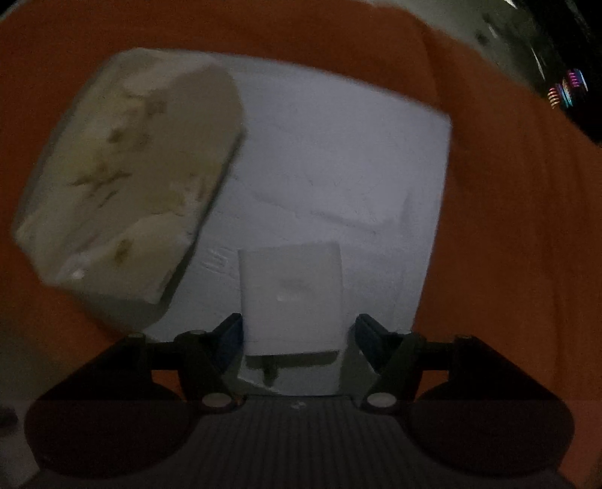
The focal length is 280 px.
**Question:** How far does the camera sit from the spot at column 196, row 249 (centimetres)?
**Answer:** 18 centimetres

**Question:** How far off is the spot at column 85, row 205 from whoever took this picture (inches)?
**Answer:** 4 inches

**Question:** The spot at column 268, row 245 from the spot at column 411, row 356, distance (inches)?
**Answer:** 5 inches

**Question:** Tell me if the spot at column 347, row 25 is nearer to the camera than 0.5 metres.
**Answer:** Yes

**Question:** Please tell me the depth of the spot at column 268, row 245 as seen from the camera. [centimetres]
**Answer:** 18 centimetres

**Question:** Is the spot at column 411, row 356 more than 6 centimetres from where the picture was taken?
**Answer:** Yes

